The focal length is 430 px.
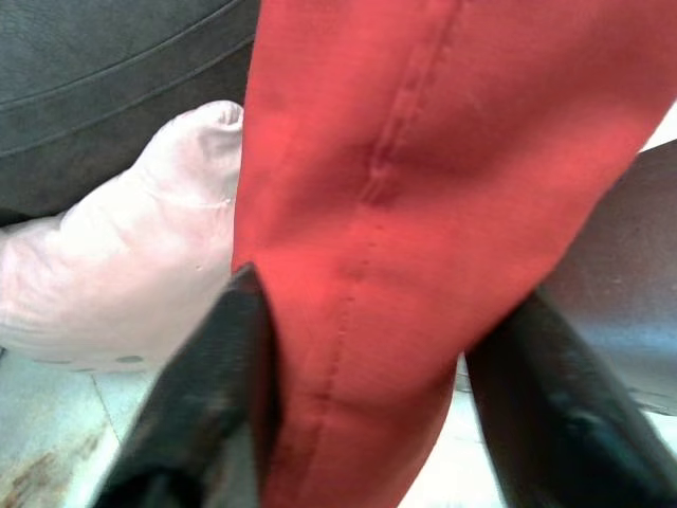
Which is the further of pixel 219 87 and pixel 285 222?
pixel 219 87

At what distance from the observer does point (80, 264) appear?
0.428 meters

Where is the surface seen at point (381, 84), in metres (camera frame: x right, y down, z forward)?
(0.005, -0.024, 0.062)

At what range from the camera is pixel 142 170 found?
0.420m

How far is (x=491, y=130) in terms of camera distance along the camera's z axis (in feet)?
0.203

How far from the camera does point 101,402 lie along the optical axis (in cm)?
69.2

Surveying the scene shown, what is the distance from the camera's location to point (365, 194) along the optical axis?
67mm

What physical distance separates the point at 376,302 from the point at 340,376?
0.044 feet

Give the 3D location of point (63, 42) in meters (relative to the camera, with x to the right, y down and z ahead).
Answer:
(-0.220, -0.165, 0.336)

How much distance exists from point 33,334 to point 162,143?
0.247 m

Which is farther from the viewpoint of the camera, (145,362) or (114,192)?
(145,362)

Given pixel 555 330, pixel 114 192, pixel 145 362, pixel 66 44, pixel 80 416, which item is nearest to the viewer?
pixel 555 330

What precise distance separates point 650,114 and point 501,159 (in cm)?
2.6

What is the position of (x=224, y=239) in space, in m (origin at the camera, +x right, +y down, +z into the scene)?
(-0.127, -0.014, 0.458)

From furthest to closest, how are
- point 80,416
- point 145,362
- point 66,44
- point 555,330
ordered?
point 80,416, point 145,362, point 66,44, point 555,330

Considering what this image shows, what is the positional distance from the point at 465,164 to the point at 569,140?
0.017 metres

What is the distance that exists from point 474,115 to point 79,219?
1.513 ft

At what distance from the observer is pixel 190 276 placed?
464 mm

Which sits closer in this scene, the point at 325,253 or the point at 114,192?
the point at 325,253

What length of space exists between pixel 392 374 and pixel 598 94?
53 millimetres

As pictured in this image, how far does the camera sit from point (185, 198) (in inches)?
16.76

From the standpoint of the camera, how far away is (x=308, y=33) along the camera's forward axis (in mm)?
71

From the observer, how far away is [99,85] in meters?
0.363
